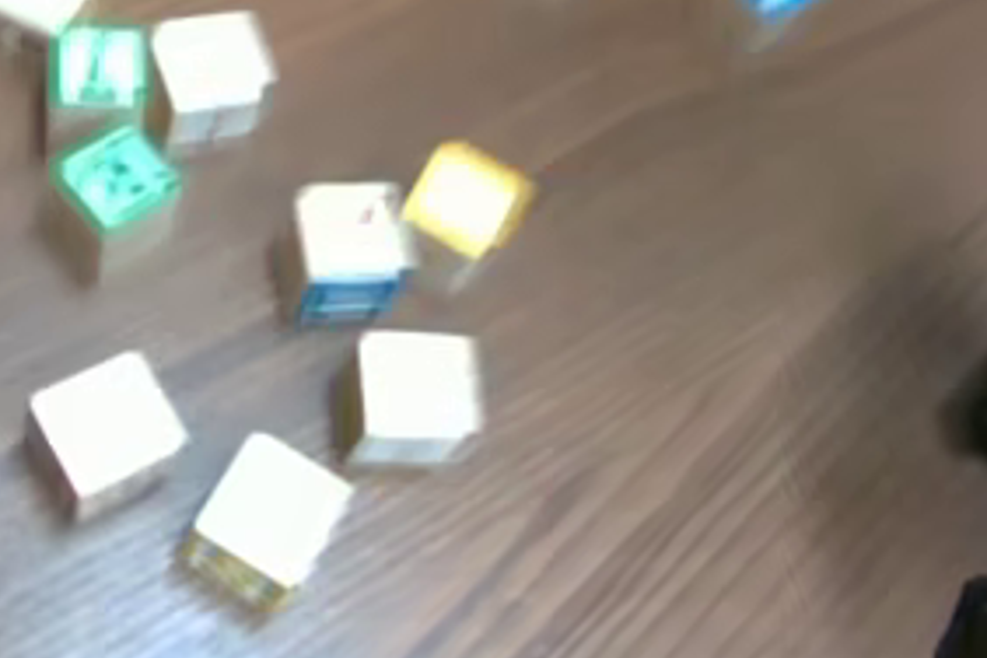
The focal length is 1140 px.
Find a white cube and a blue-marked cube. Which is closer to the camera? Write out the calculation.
White cube: at (106, 425), depth ≈ 29.9 cm
Blue-marked cube: at (348, 239), depth ≈ 34.8 cm
Compare the depths: 29.9 < 34.8
Answer: white cube
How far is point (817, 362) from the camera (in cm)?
40.7
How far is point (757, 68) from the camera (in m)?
0.478
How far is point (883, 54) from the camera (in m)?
0.504
